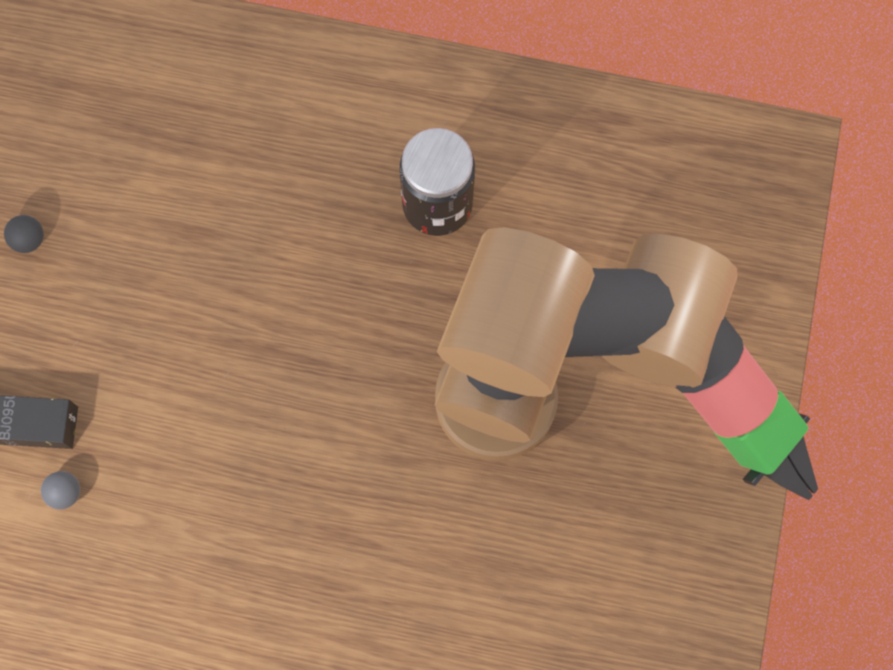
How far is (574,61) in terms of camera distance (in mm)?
2580

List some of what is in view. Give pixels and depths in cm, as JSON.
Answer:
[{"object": "ball", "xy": [23, 234], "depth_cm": 148.0}]

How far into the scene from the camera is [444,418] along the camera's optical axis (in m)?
1.435

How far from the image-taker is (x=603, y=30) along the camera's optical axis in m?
2.597

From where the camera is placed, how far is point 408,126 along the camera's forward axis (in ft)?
5.116

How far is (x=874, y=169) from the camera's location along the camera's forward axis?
8.288ft

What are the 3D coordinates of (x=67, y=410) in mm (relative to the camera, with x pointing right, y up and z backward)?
(-404, -80, -1431)

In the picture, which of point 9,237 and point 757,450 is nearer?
point 757,450

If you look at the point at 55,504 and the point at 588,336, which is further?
the point at 55,504

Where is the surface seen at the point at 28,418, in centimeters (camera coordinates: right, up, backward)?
(-44.4, -8.8, -142.8)

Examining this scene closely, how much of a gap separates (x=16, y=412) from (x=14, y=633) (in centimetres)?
23.2

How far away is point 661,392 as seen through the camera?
1480mm

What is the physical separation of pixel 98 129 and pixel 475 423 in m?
0.582

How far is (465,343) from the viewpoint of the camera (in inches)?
42.50

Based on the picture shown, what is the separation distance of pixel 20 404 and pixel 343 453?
348 mm

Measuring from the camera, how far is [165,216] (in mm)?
1530

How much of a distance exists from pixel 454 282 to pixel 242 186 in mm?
269
